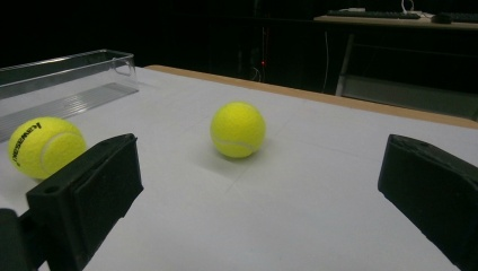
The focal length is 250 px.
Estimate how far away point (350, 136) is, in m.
0.348
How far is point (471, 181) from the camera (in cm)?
5.5
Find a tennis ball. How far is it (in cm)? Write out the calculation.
Position in the image: (238, 123)
Endpoints: (210, 129), (265, 129)
Size in pixels = 265 - 210 = 55 px
Actual size ≈ 6.3 cm
Distance = focal length × actual size / size in pixels = 250 × 6.3 / 55 = 28.6 cm
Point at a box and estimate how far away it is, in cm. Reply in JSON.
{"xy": [59, 87], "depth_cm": 37.6}
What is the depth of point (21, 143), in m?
0.229
